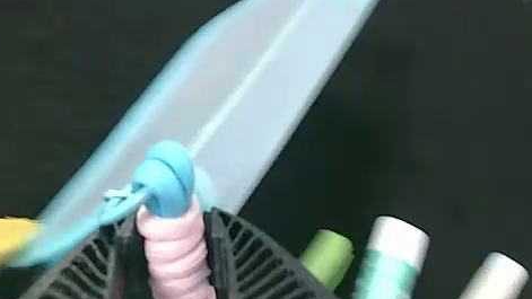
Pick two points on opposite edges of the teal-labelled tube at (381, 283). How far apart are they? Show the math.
True span ~ 3.0 cm
Opposite edges: (358, 276), (410, 293)
Apparent span = sqrt((410 - 358)**2 + (293 - 276)**2) = 55 px
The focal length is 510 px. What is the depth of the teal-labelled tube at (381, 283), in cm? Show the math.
Distance = focal length * true span / apparent span = 510 * 3.0 / 55 = 27.8 cm
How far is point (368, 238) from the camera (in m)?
0.298
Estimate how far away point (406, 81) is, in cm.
35.5
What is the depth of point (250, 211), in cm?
29.3
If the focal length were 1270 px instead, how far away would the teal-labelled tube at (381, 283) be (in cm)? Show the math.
Distance = focal length * true span / apparent span = 1270 * 3.0 / 55 = 69.3 cm
